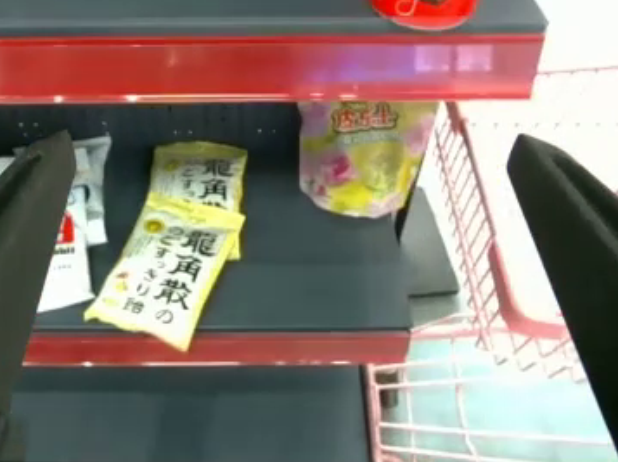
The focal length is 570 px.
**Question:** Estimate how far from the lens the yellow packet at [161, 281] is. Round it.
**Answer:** 68 centimeters

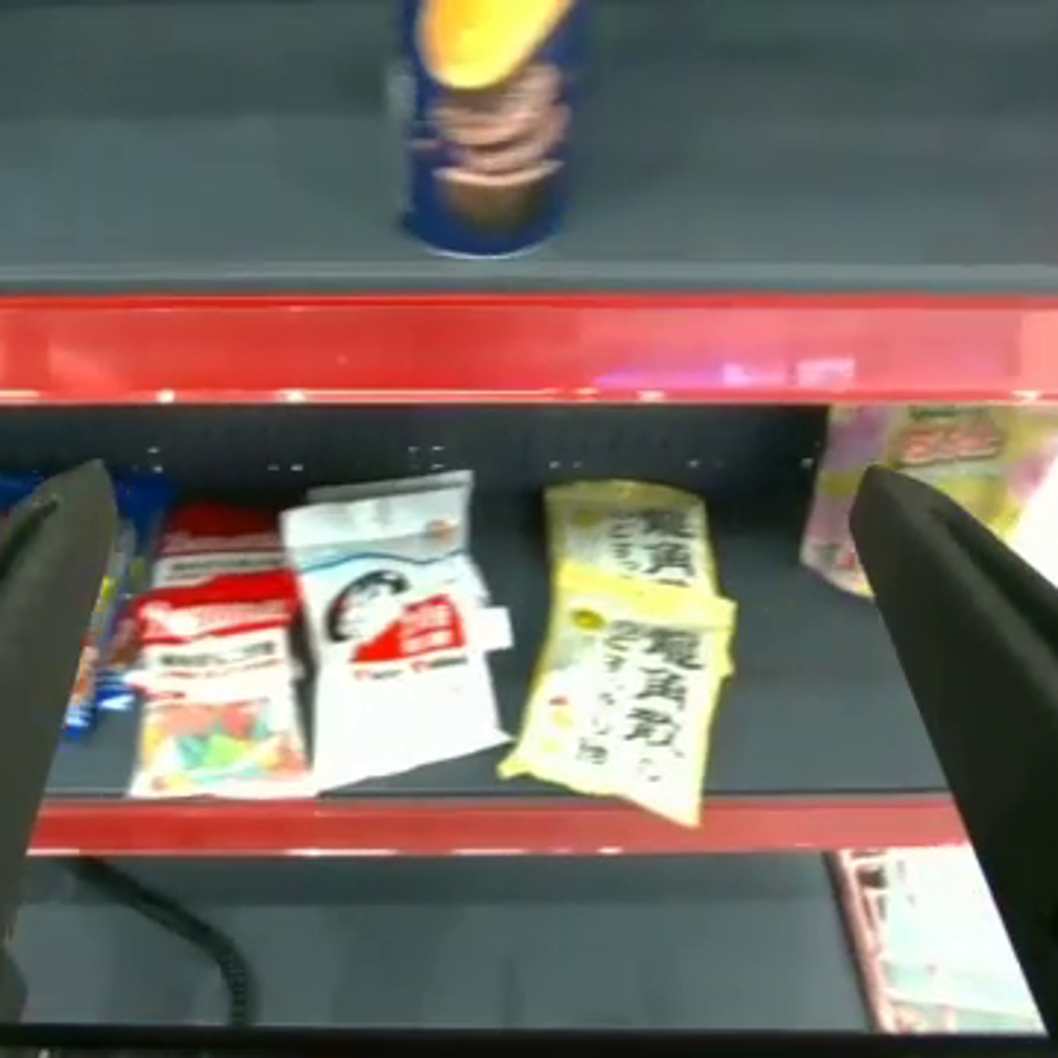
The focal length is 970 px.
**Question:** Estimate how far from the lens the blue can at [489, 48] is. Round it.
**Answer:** 31 centimeters

